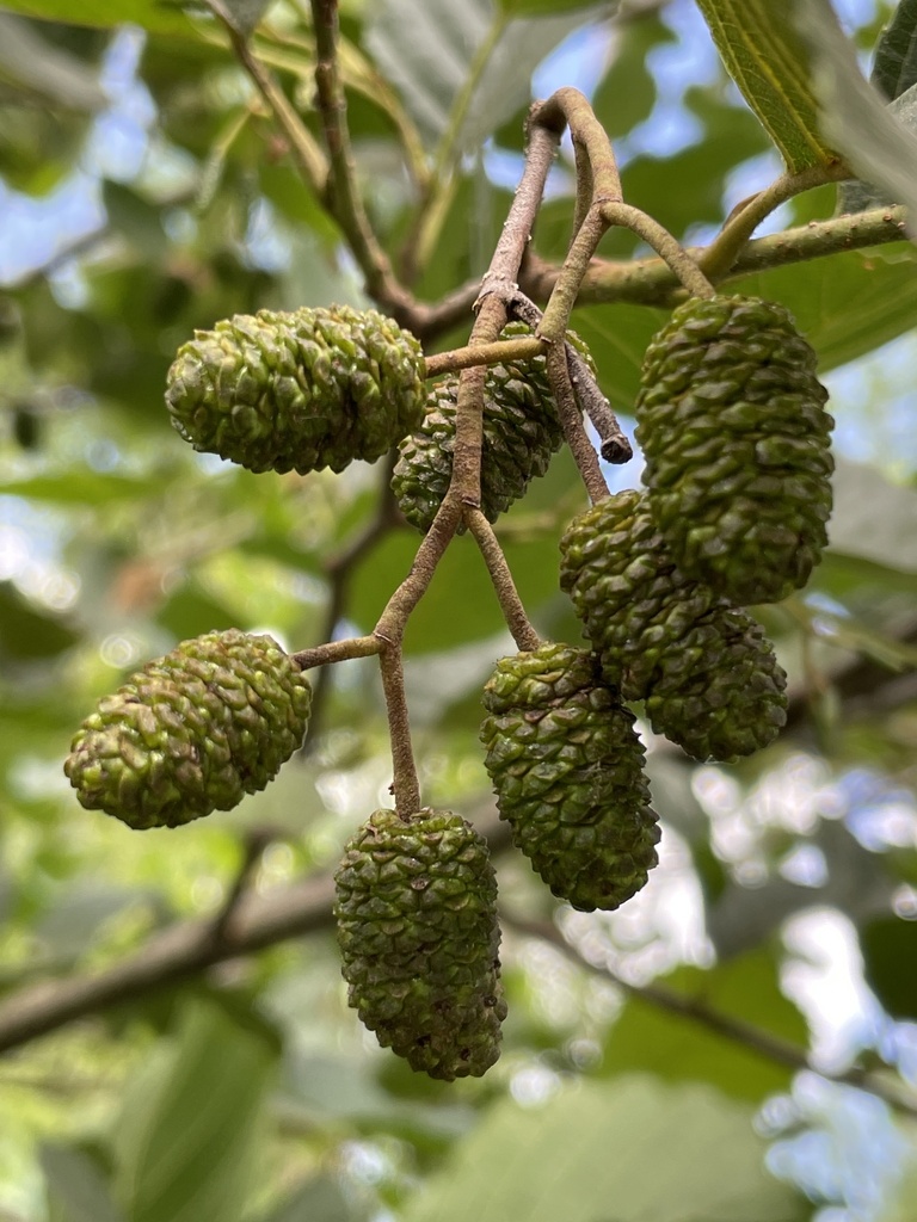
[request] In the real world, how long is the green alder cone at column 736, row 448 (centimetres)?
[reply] I make the green alder cone at column 736, row 448 about 2.1 cm.
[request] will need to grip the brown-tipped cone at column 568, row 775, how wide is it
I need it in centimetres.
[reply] 1.1 cm or so.
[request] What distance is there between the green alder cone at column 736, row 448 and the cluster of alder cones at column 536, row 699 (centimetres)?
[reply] I get 2.5 cm.
